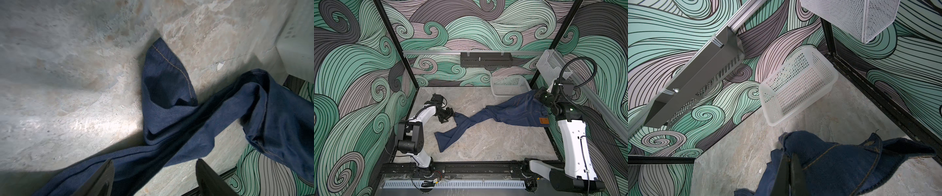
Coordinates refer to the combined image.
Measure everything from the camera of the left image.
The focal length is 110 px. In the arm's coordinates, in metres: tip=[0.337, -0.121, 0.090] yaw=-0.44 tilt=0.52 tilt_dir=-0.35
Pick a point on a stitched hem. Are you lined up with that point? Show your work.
Stitched hem: at (177, 66)
Going straight down, the gripper lands at: (126, 115)
Offset right in the picture ≈ 0.081 m
Offset up in the picture ≈ 0.059 m
Picture right, in the arm's axes = (cos(yaw), sin(yaw)) = (cos(-0.44), sin(-0.44)) = (0.905, -0.426)
Picture up, in the arm's axes = (-sin(yaw), cos(yaw)) = (0.426, 0.905)
Move = offset right · picture right + offset up · picture up = 0.081 · (0.905, -0.426) + 0.059 · (0.426, 0.905) = (0.098, 0.019) m
New position = tip + move = (0.337, -0.121) + (0.098, 0.019) = (0.435, -0.102) m
Distance to move = √(0.098² + 0.019²) = 0.100 m
Lined up (within 0.02 m)? 0.100 ≥ 0.02, so no
